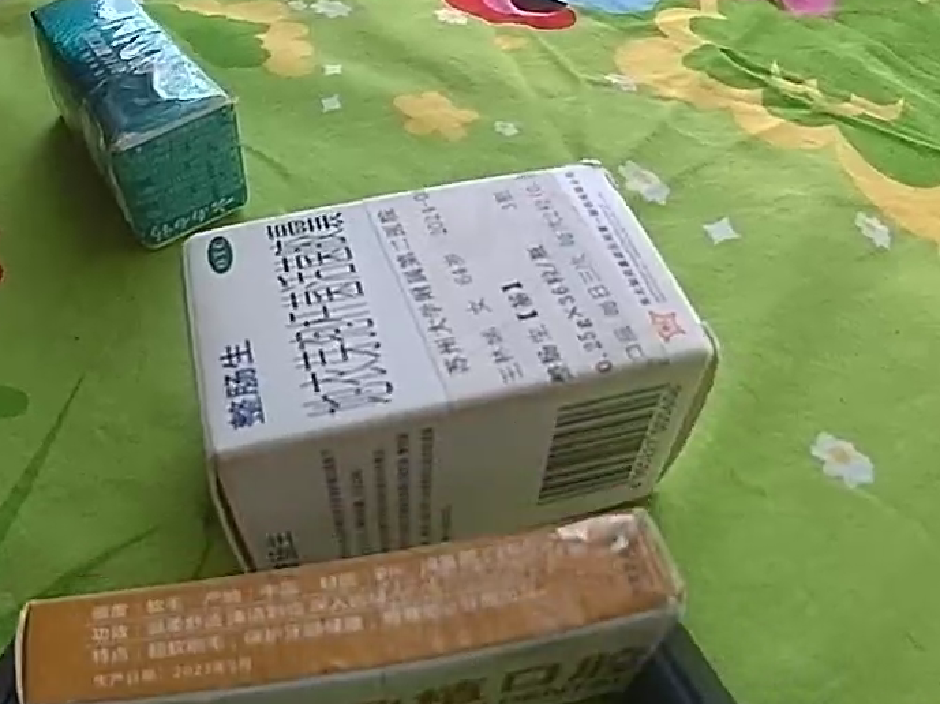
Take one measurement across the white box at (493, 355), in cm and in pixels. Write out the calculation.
True span ≈ 6.7 cm
Edges: (199, 402), (703, 322)
Span in the image = √((703 - 199)² + (402 - 322)²) = 510 px
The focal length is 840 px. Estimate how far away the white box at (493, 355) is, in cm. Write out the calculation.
Depth = focal length · true span / span in the image = 840 · 6.7 / 510 = 11.0 cm
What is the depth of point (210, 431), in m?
0.10
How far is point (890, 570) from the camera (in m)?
0.12
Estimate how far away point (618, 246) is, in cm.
11.4
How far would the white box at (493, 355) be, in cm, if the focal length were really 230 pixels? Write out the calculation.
Depth = focal length · true span / span in the image = 230 · 6.7 / 510 = 3.0 cm
